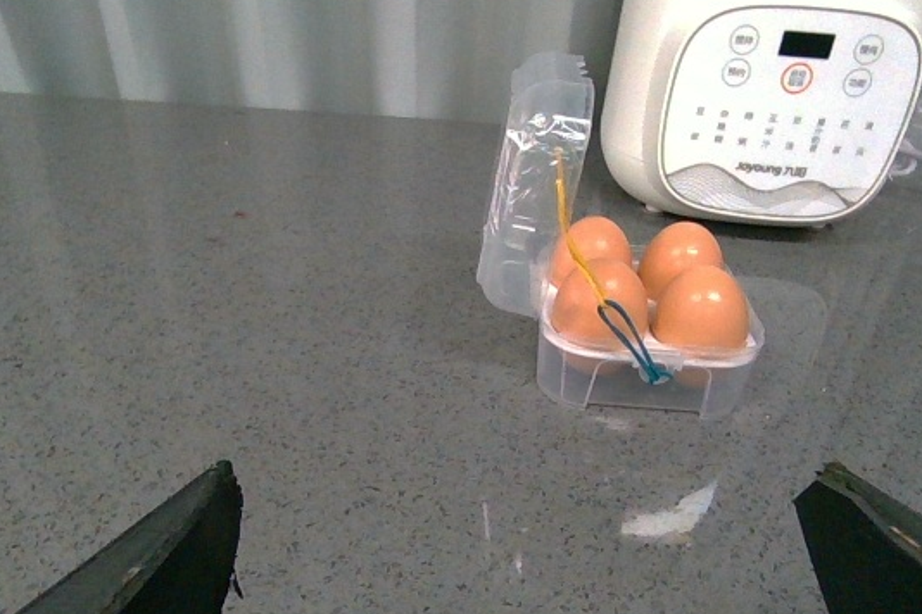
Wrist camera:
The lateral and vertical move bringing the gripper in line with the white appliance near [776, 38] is 18.4 cm to the right and 2.2 cm up.
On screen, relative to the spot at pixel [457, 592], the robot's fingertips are higher.
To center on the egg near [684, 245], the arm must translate right.
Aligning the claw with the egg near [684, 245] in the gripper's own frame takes 10.1 cm to the right and 5.6 cm down.
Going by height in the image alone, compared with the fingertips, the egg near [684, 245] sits higher.
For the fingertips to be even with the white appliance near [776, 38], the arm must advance 37.2 cm.
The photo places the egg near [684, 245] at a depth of 33.4 cm.
